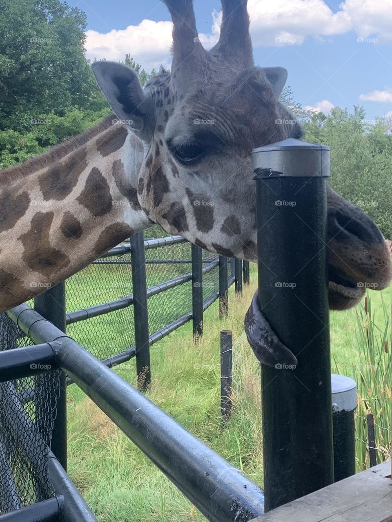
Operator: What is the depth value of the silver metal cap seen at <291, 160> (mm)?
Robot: Close to 1088 millimeters.
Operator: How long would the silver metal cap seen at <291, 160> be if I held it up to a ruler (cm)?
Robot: I'd put the silver metal cap seen at <291, 160> at 12 centimeters.
